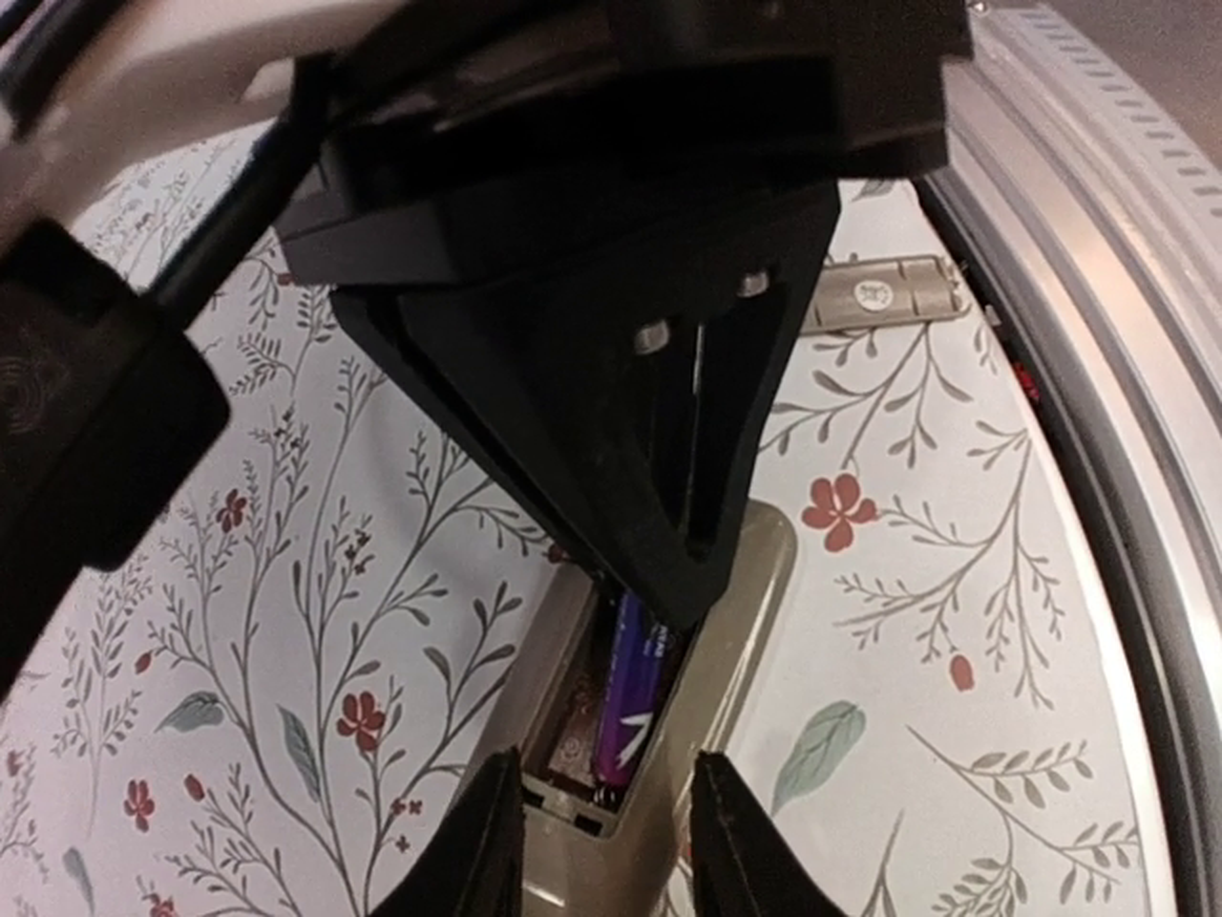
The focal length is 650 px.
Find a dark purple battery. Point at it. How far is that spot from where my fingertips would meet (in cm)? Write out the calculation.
Where the fingertips would meet: at (608, 780), depth ≈ 9.4 cm
Dark purple battery: at (642, 640), depth ≈ 12.1 cm
Forward = object depth − fingertip depth = 12.1 − 9.4 = 2.7 cm
Right of the fingertips ≈ 0.7 cm
Down from the fingertips ≈ -1.5 cm
Straight-line distance = √(forward² + right² + down²) = √(2.7² + 0.7² + (-1.5)²) = 3.2 cm
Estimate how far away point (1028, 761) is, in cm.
11.3
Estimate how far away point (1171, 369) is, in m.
0.141
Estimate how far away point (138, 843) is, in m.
0.144
